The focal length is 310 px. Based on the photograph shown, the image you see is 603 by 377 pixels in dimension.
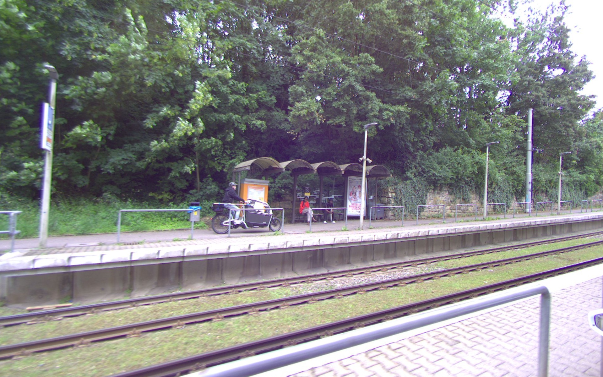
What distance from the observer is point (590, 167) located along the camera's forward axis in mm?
29975

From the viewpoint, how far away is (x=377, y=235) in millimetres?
11457

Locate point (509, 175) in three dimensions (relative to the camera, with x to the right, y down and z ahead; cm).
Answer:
(1566, -112, 2351)

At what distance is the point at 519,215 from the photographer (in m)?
18.9

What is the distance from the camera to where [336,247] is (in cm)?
1141

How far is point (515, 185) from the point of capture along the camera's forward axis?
2327 cm

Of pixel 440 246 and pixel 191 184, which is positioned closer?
pixel 440 246

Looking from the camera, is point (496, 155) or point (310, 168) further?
point (496, 155)

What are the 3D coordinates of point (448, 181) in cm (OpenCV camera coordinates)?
(920, -55, 1961)

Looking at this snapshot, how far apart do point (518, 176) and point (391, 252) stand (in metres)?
16.4

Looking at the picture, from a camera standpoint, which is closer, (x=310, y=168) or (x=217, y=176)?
(x=310, y=168)

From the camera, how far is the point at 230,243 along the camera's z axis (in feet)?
28.4

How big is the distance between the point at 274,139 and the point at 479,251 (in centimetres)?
1191

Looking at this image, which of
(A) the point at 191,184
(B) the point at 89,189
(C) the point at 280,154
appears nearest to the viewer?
(B) the point at 89,189

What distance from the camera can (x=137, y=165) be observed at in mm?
12855

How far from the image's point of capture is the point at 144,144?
12.7 meters

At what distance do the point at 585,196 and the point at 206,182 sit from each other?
3614 cm

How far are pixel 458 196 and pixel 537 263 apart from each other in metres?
9.34

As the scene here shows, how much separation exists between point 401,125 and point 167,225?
12.1 m

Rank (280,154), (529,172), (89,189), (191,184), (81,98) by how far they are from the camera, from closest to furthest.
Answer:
(81,98) → (89,189) → (191,184) → (280,154) → (529,172)

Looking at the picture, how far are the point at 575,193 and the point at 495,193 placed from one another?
13.6 metres

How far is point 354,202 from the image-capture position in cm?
1655

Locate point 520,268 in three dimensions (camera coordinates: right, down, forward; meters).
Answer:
(7.32, 2.51, 10.46)
